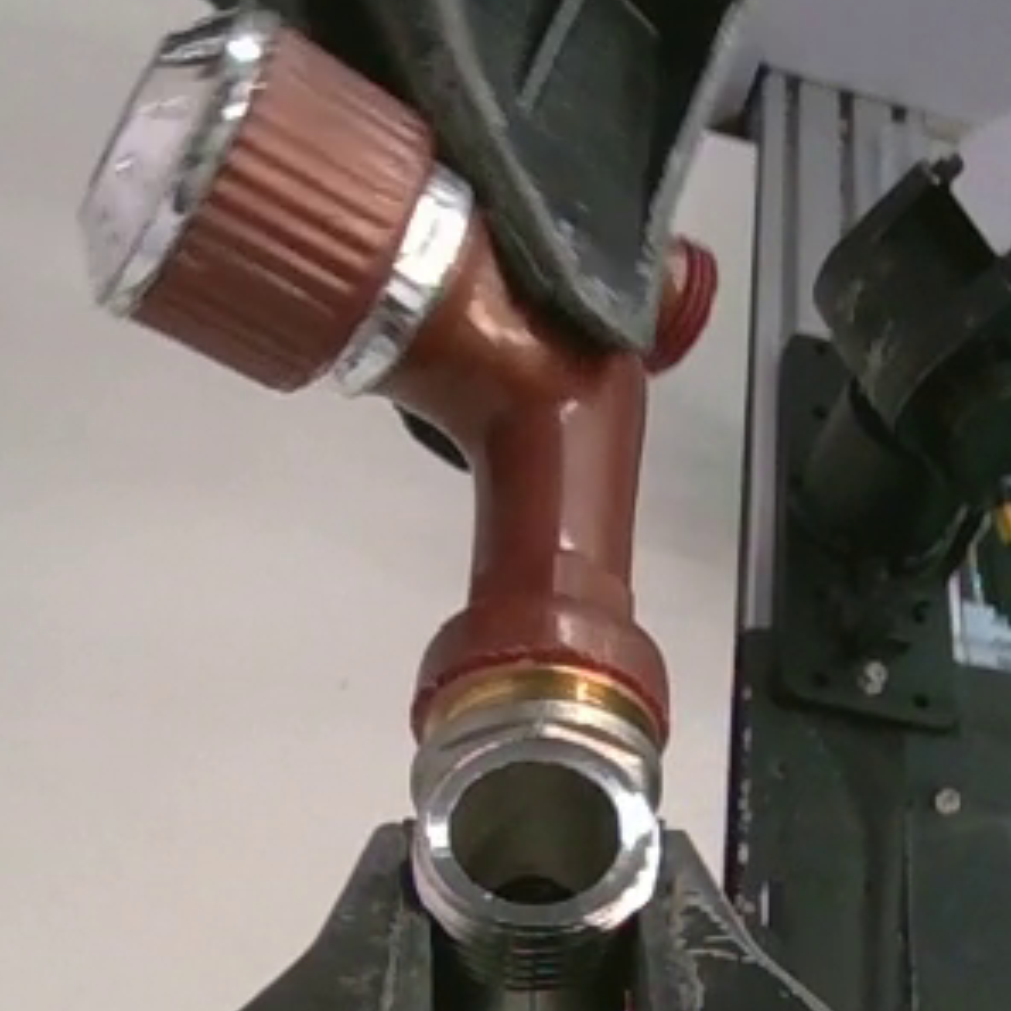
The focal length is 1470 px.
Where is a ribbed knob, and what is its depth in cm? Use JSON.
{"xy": [278, 271], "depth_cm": 15.9}
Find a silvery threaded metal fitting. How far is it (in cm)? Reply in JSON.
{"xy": [537, 770], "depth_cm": 13.1}
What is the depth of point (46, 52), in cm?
66.5
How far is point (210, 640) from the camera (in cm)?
50.7
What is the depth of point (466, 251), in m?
0.17
